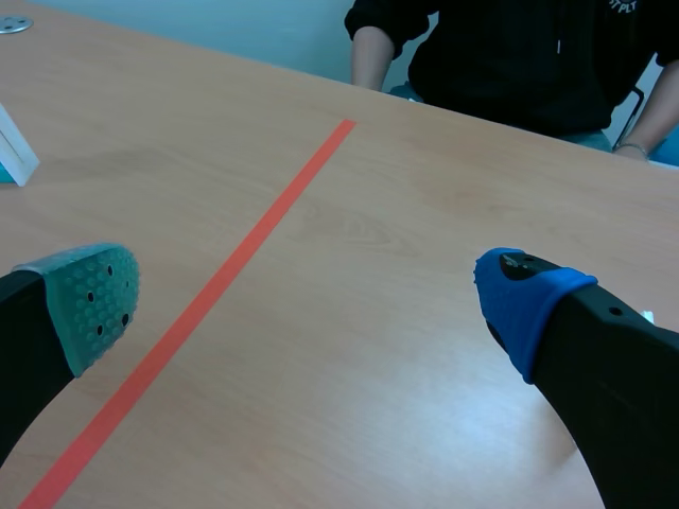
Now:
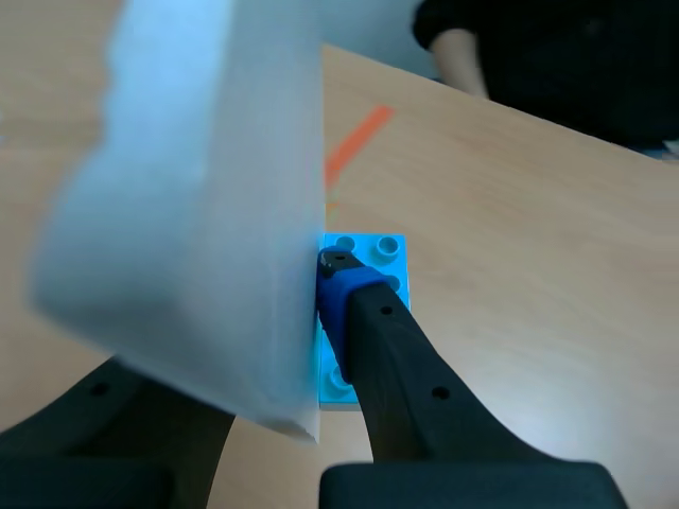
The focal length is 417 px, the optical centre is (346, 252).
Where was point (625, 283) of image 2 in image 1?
[535, 243]
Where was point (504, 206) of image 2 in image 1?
[443, 193]
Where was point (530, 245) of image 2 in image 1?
[463, 221]
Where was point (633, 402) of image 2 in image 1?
hidden
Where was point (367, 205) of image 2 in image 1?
[335, 201]
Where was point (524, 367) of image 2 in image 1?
[455, 308]
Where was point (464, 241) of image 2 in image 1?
[411, 222]
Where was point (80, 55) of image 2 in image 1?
[90, 98]
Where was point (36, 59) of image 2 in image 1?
[55, 104]
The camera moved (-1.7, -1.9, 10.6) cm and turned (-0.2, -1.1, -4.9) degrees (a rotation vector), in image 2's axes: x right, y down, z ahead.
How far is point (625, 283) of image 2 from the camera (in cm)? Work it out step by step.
In image 1: (535, 243)
Lens distortion: small
Without the rotation = (535, 243) rotated by (0.2, 1.1, 4.9) degrees = (545, 258)
Parallax in x = 545 - 625 = -80 px
Pixels from centre = 545 - 346 = 199 px
Depth = (focal length * move right - pixels from centre * move ahead) / parallax = (417 * (-1.7) - 199 * 10.6) / (-80) = (-708.9 - 2109.4) / (-80) = -2818.3 / (-80) = 35.2 cm
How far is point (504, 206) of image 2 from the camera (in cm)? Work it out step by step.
In image 1: (443, 193)
Lens distortion: small
Without the rotation = (443, 193) rotated by (0.2, 1.1, 4.9) degrees = (456, 200)
Parallax in x = 456 - 504 = -48 px
Pixels from centre = 456 - 346 = 110 px
Depth = (focal length * move right - pixels from centre * move ahead) / parallax = (417 * (-1.7) - 110 * 10.6) / (-48) = (-708.9 - 1166) / (-48) = -1874.9 / (-48) = 39.1 cm
